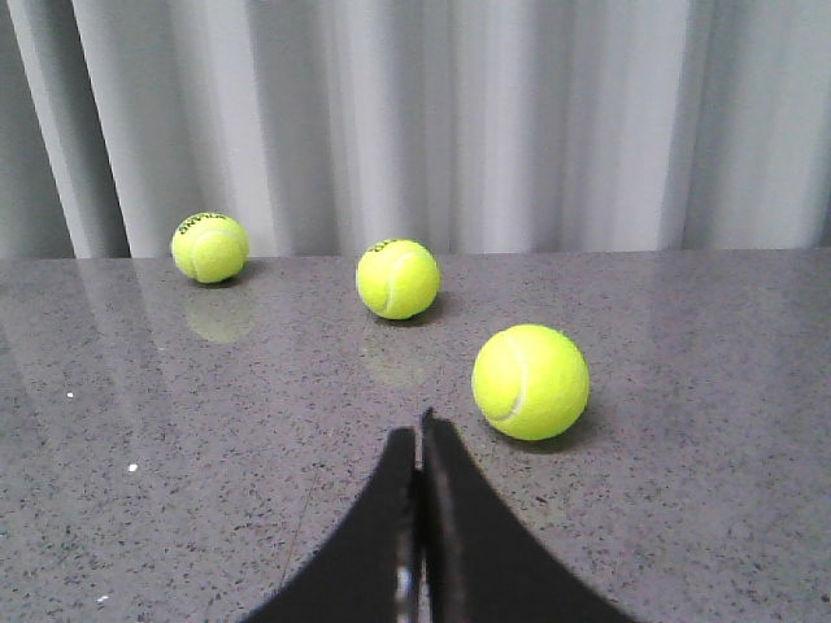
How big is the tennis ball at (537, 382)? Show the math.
True span ≈ 6.7 cm
Opposite edges: (471, 382), (590, 382)
Span in pixels = 590 - 471 = 119 px
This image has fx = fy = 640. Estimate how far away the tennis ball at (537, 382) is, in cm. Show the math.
Distance = focal length × true span / span in pixels = 640 × 6.7 / 119 = 36.0 cm
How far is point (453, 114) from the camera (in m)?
0.644
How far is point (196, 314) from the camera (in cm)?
56.7
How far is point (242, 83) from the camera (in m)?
0.611
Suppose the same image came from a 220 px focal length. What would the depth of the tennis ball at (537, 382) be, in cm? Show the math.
Distance = focal length × true span / span in pixels = 220 × 6.7 / 119 = 12.4 cm
